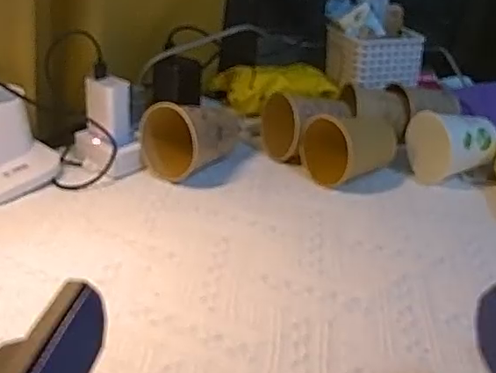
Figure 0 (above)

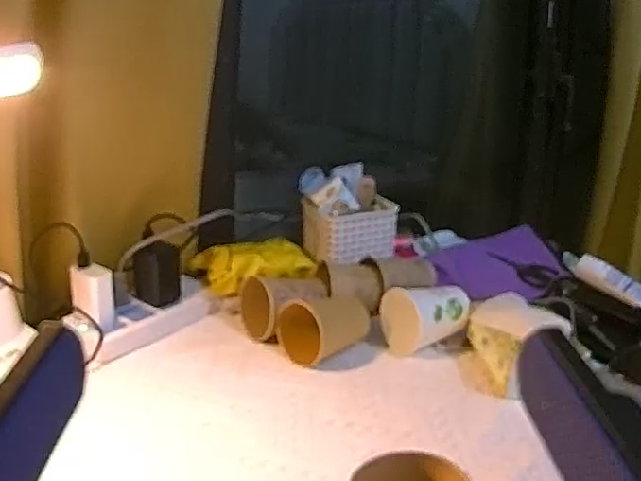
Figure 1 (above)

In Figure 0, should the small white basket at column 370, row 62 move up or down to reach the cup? Down
